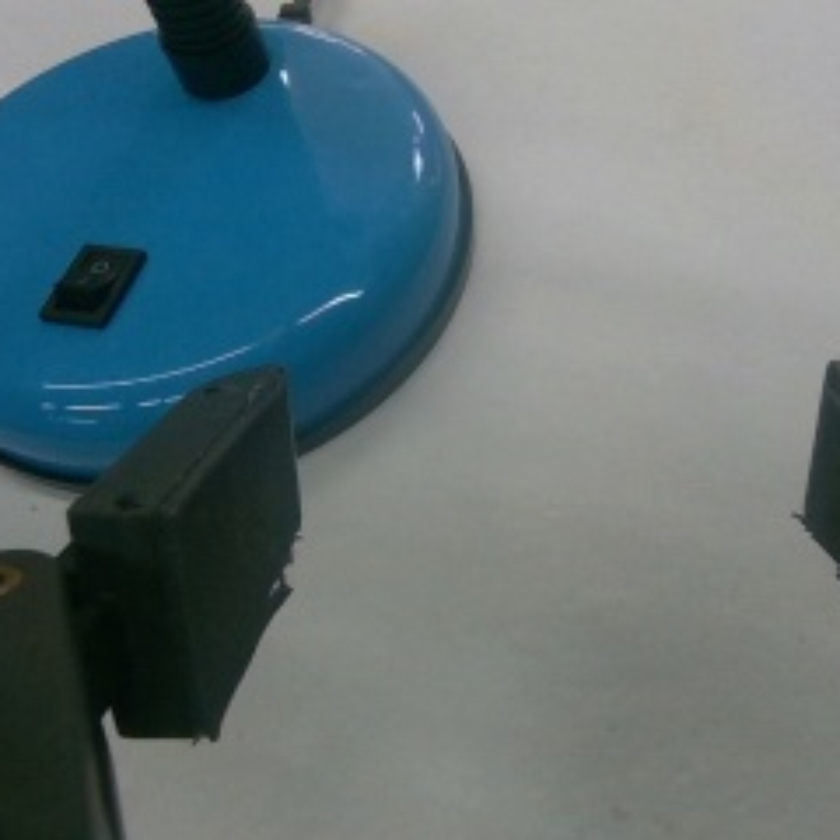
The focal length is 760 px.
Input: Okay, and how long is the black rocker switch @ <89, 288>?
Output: roughly 1.9 cm
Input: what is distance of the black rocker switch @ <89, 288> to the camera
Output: roughly 15.7 cm
